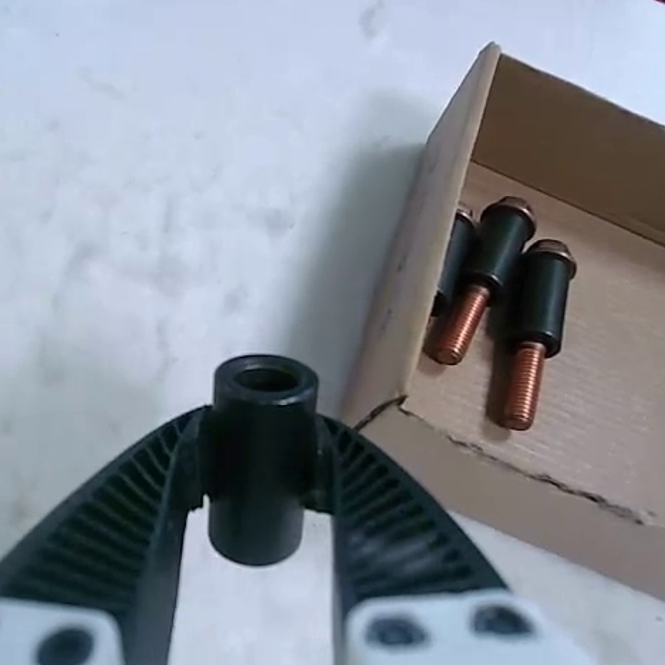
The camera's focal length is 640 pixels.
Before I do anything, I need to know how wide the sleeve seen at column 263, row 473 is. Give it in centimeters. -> 2.2
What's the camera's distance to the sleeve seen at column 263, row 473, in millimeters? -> 120
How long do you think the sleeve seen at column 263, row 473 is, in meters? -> 0.042
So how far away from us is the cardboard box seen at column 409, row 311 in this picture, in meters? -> 0.173
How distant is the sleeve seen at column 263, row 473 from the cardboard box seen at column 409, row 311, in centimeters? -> 7.2
